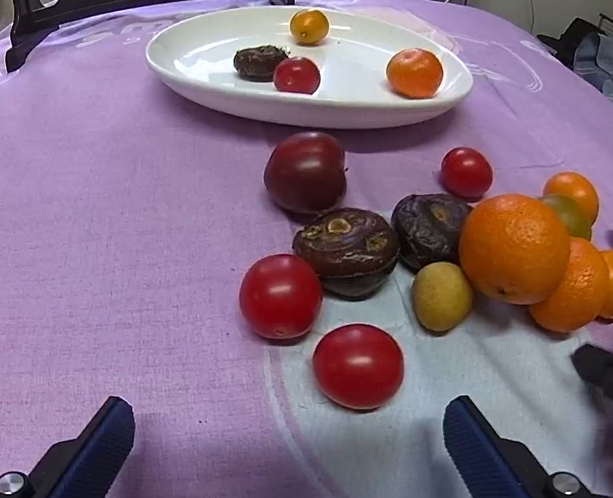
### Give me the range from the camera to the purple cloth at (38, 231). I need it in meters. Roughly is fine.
0.17

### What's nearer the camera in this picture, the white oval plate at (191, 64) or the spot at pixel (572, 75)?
white oval plate at (191, 64)

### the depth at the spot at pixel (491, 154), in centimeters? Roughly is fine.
26

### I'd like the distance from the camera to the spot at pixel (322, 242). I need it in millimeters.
155

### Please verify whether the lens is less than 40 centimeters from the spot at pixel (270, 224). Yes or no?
yes

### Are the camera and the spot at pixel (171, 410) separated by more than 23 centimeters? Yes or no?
no

